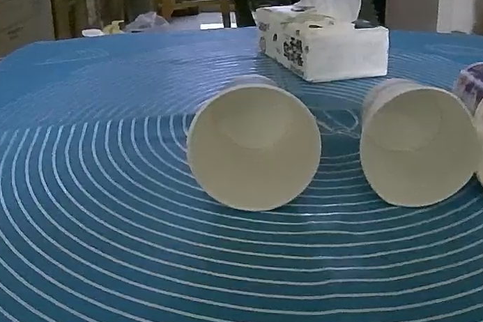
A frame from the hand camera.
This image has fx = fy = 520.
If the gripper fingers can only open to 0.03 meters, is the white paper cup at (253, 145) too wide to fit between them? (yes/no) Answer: yes
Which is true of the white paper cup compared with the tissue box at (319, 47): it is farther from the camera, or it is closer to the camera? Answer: closer
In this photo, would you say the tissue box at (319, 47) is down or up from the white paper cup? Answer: up
